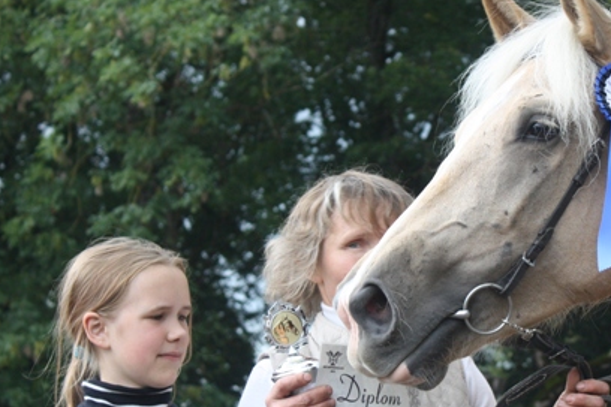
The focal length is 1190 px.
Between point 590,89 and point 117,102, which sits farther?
point 117,102

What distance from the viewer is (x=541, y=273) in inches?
93.6

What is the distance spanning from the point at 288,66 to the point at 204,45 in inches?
84.8

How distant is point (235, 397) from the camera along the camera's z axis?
1217cm

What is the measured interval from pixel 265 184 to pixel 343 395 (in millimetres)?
10295

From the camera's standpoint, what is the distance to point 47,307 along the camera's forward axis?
11.8 m

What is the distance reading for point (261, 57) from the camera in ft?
35.4

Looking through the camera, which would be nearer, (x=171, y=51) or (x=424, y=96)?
(x=171, y=51)

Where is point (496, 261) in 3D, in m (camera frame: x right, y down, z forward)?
(0.37, 0.11, 2.33)

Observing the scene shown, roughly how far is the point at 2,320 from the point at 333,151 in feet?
13.9

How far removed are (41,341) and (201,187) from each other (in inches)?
77.3

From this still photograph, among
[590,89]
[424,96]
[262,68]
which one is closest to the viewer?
[590,89]

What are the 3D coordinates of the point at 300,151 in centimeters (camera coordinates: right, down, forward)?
(-6, -58, 1360)

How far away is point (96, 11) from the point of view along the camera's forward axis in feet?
35.3

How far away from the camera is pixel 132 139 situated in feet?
36.4

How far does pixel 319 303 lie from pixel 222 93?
9497 millimetres

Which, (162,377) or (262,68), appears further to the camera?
(262,68)

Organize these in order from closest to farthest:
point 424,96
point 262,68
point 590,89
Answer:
1. point 590,89
2. point 262,68
3. point 424,96

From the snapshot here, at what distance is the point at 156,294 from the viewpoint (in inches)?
104

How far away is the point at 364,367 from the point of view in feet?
7.34

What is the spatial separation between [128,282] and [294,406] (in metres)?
0.54

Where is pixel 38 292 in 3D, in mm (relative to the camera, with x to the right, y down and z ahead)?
(-2590, 870, 11871)

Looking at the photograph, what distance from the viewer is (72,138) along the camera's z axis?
11.9 meters
